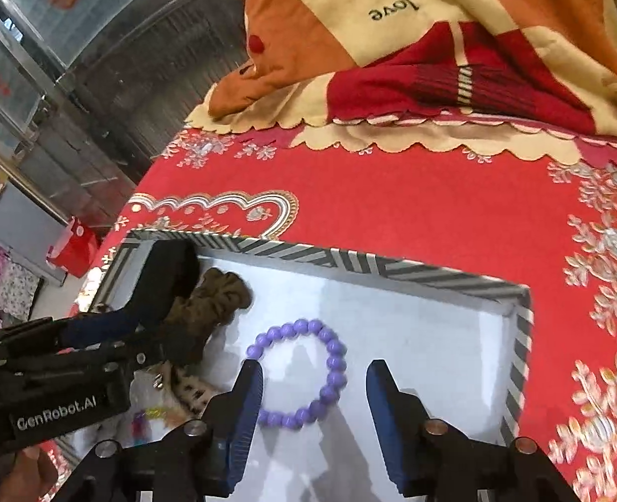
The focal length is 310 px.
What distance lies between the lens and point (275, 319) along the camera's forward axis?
0.647 feet

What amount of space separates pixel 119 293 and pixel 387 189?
0.870 feet

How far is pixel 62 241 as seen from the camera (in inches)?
73.00

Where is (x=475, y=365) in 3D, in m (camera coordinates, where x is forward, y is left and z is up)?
(0.138, -0.089, -0.058)

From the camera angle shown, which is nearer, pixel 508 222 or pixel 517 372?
pixel 517 372

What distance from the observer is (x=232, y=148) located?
0.351m

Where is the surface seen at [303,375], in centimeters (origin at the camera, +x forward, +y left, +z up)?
(17.0, 0.3, -7.2)

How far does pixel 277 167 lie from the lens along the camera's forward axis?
293 millimetres

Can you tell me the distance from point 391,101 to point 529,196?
0.513 feet

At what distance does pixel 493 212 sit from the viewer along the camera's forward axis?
0.616 feet

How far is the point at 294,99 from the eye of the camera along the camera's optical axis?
0.313m

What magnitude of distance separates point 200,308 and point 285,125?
0.224m

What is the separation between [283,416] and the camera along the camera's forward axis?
0.512 feet

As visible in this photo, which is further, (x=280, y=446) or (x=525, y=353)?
(x=280, y=446)

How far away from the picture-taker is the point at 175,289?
0.217 meters

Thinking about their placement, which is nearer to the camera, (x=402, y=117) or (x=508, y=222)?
(x=508, y=222)

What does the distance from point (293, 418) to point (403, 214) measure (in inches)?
6.05
